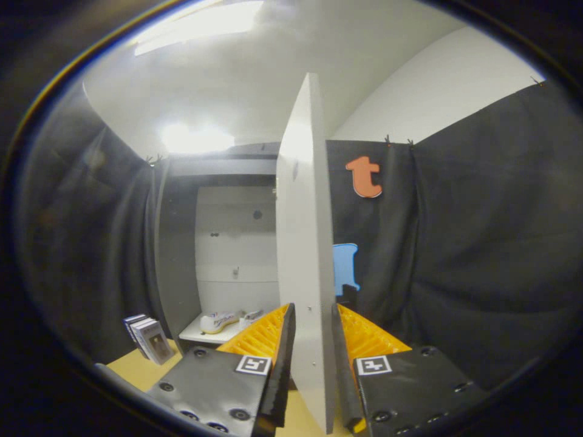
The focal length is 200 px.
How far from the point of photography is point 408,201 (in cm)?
97.2

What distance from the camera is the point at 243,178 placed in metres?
0.649

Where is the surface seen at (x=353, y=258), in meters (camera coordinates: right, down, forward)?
(0.319, 0.243, 0.986)

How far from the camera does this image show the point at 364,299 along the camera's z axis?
943mm

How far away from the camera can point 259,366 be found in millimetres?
60

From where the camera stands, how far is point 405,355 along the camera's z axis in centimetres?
5.5

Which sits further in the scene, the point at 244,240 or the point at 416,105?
the point at 416,105

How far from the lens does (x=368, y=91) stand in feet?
5.175

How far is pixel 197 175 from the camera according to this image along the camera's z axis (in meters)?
0.562

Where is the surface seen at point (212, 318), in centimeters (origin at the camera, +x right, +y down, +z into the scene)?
(-25.3, 33.8, 49.8)

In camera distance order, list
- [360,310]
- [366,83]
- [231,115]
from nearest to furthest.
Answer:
1. [360,310]
2. [366,83]
3. [231,115]

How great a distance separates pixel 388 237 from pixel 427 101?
110.4cm

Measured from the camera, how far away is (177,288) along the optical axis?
1.711 feet

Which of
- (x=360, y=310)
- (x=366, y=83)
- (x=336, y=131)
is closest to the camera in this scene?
(x=360, y=310)

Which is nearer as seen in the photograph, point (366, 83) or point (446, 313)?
point (446, 313)

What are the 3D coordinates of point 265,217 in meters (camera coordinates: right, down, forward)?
(-0.112, -0.005, 0.832)

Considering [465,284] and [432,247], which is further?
[432,247]

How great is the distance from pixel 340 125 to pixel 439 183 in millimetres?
2050

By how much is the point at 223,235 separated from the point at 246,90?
162.5 centimetres

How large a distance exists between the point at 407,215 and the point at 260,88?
5.780ft

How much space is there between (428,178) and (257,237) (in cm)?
95.0

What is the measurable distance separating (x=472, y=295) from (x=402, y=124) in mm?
1375

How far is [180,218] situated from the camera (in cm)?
61.5
